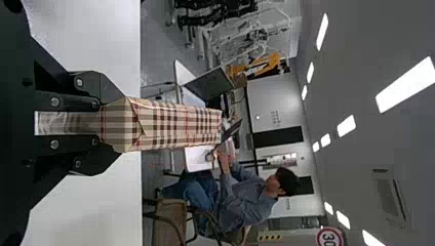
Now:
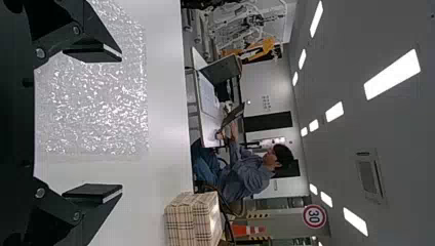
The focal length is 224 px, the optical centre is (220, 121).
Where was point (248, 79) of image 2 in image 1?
[255, 94]
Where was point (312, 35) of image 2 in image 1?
[318, 48]
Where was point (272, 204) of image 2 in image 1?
[285, 224]
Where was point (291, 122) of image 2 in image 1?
[302, 137]
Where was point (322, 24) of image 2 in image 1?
[327, 37]
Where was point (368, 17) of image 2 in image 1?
[375, 27]
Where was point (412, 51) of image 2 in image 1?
[427, 59]
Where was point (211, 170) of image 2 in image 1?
[207, 194]
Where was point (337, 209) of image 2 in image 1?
[355, 231]
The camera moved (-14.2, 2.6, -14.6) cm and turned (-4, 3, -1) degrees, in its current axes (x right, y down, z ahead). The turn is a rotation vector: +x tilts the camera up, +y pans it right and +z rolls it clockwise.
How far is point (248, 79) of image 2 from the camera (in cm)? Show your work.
Same point in image 1: (255, 94)
Lens distortion: small
Without the rotation = (255, 94) rotated by (4, -3, 1) degrees = (244, 79)
Disparity in x = 244 - 248 = -4 px, too small to triangulate
Estimated depth: about 867.5 cm
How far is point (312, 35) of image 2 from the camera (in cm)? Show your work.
Same point in image 1: (318, 48)
Lens distortion: small
Without the rotation = (318, 48) rotated by (4, -3, 1) degrees = (308, 34)
Disparity in x = 308 - 312 = -4 px, too small to triangulate
Estimated depth: about 610.8 cm
